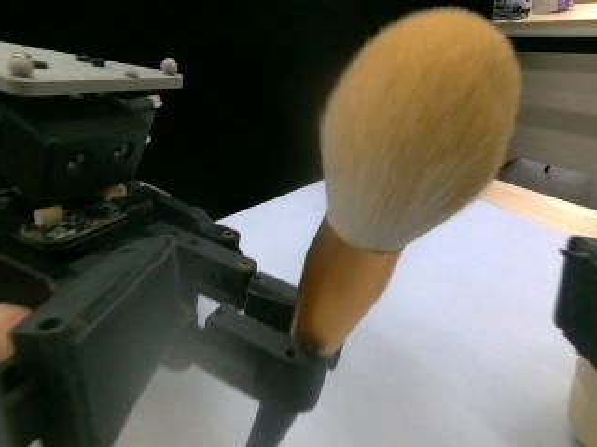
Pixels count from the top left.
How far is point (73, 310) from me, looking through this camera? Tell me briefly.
63 mm.

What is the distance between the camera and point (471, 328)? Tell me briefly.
The depth is 293 mm.

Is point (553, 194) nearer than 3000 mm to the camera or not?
yes

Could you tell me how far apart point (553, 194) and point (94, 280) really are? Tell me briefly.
Somewhere around 1945 mm.

